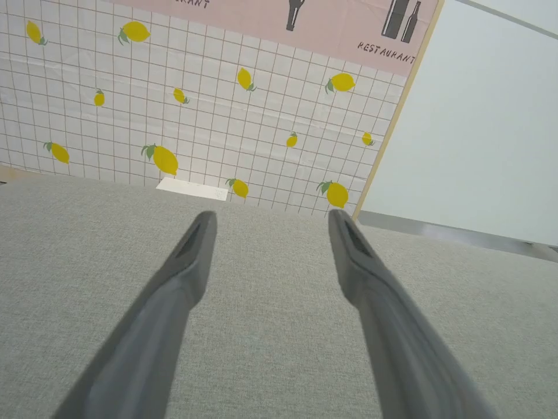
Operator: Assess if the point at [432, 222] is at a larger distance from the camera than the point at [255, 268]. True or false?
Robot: true
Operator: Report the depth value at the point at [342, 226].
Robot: 9.8 centimeters
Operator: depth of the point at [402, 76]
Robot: 83.0 centimeters
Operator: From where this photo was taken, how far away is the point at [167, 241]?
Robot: 32.1 centimeters
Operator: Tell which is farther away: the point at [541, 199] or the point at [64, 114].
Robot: the point at [541, 199]
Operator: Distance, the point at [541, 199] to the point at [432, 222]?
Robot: 48.8 centimeters
